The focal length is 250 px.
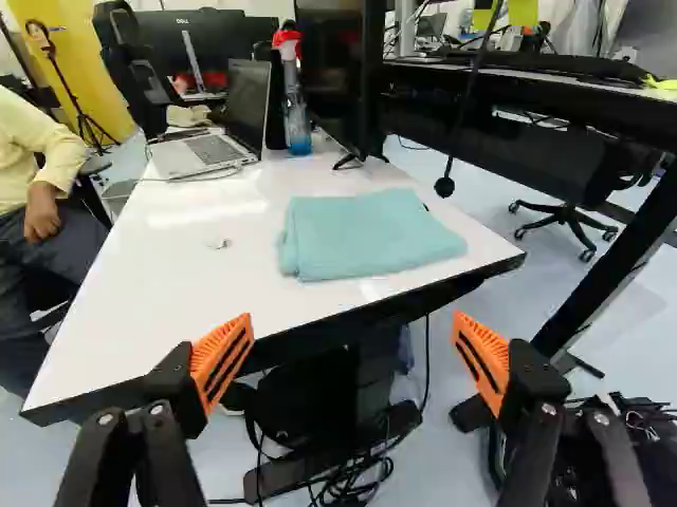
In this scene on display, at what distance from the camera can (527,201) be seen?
2.113 meters

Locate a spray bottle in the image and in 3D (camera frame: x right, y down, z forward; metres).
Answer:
[296,120], at (-0.139, -0.383, 0.678)

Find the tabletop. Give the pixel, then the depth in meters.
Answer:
[127,316], 0.274 meters

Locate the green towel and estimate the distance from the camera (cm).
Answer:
(365, 233), 39.6 cm

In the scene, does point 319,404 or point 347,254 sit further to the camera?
point 319,404

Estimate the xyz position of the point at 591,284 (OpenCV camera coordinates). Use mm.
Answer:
(524, 46, 535)

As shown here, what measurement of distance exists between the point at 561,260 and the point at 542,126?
1.535 metres

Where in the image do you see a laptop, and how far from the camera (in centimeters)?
[212, 149], 72.0 centimeters

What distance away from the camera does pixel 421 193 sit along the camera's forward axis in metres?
0.531

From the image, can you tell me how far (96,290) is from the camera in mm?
302

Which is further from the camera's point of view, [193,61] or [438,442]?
[193,61]

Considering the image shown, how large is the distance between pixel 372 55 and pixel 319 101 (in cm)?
31.3

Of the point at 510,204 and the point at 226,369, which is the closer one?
the point at 226,369

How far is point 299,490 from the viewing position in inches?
29.00

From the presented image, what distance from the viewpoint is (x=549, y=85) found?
0.370 m

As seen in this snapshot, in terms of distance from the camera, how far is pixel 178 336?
0.256 metres

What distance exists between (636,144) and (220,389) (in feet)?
1.940

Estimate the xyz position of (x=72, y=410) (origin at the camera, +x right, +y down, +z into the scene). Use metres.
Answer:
(-0.228, 0.122, 0.199)

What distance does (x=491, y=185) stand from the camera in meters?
2.366

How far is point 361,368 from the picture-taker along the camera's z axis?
0.465m

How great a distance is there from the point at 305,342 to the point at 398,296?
12.5 centimetres
